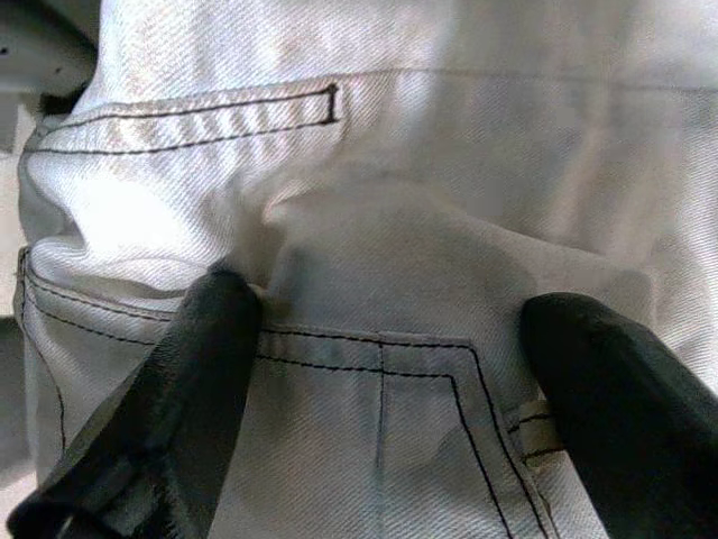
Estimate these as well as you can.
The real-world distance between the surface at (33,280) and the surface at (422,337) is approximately 8.7 cm.
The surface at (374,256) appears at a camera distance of 9.4 cm.
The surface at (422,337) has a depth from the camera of 9.2 cm.
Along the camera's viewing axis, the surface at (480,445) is 8.7 cm out.
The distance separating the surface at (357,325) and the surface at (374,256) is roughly 1.5 cm.
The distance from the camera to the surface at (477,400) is 8.9 cm.
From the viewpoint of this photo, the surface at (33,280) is 10.1 cm away.
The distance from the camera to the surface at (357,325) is 9.4 cm.
